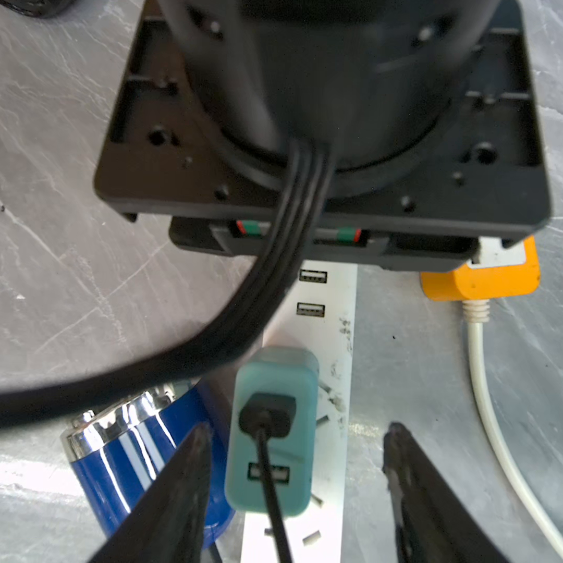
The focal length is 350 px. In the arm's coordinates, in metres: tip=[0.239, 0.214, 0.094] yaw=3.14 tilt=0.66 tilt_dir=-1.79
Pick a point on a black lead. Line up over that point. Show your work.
Black lead: pixel (270, 479)
Spot straight below the gripper: (295, 431)
Offset right in the picture ≈ -0.008 m
Offset up in the picture ≈ -0.009 m
Picture right, in the arm's axes = (cos(yaw), sin(yaw)) = (cos(3.14), sin(3.14)) = (-1.000, 0.002)
Picture up, in the arm's axes = (-sin(yaw), cos(yaw)) = (-0.002, -1.000)
Move = offset right * picture right + offset up * picture up = -0.008 * (-1.000, 0.002) + (-0.009) * (-0.002, -1.000) = (0.008, 0.009) m
Goal = tip + move = (0.239, 0.214) + (0.008, 0.009) = (0.247, 0.223) m
Distance to move = sqrt(0.008^2 + 0.009^2) = 0.012 m
Lined up before moving (within 0.02 m)? 0.012 < 0.02, so yes
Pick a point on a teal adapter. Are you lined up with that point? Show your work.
Teal adapter: pixel (291, 447)
Spot straight below the gripper: (295, 431)
Offset right in the picture ≈ 0.000 m
Offset up in the picture ≈ -0.007 m
Picture right, in the arm's axes = (cos(yaw), sin(yaw)) = (cos(3.14), sin(3.14)) = (-1.000, 0.002)
Picture up, in the arm's axes = (-sin(yaw), cos(yaw)) = (-0.002, -1.000)
Move = offset right * picture right + offset up * picture up = 0.000 * (-1.000, 0.002) + (-0.007) * (-0.002, -1.000) = (0.000, 0.007) m
Goal = tip + move = (0.239, 0.214) + (0.000, 0.007) = (0.239, 0.221) m
Distance to move = sqrt(0.000^2 + 0.007^2) = 0.007 m
Lined up (within 0.02 m)? 0.007 < 0.02, so yes
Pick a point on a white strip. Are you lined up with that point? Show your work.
White strip: pixel (332, 316)
Spot straight below the gripper: (295, 431)
Offset right in the picture ≈ 0.024 m
Offset up in the picture ≈ 0.030 m
Picture right, in the arm's axes = (cos(yaw), sin(yaw)) = (cos(3.14), sin(3.14)) = (-1.000, 0.002)
Picture up, in the arm's axes = (-sin(yaw), cos(yaw)) = (-0.002, -1.000)
Move = offset right * picture right + offset up * picture up = 0.024 * (-1.000, 0.002) + 0.030 * (-0.002, -1.000) = (-0.024, -0.030) m
Goal = tip + move = (0.239, 0.214) + (-0.024, -0.030) = (0.215, 0.184) m
Distance to move = sqrt((-0.024)^2 + (-0.030)^2) = 0.038 m
Lined up (within 0.02 m)? 0.038 >= 0.02, so no
